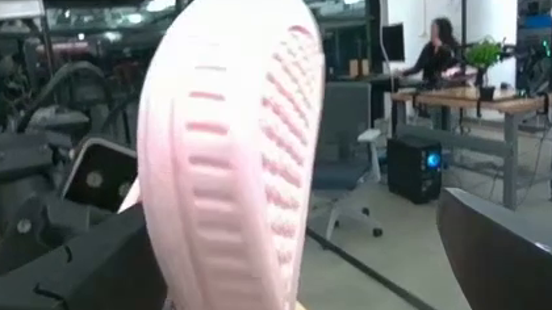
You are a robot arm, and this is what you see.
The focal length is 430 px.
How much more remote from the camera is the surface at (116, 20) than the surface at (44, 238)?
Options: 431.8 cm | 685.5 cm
431.8 cm
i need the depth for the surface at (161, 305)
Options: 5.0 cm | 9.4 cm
9.4 cm
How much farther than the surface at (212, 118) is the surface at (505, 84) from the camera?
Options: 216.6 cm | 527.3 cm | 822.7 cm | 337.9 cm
337.9 cm
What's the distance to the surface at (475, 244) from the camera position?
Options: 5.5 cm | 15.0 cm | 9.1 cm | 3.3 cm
9.1 cm
